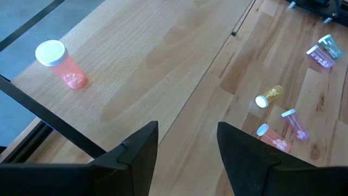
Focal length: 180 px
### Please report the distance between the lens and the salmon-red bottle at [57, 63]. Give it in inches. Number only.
6.5

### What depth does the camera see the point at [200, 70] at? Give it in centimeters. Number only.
23.8

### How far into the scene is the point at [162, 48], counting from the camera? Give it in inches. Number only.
9.7

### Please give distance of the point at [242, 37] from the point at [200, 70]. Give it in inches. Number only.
11.2

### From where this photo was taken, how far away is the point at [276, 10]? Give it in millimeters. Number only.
503

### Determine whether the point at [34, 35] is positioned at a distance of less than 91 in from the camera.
yes

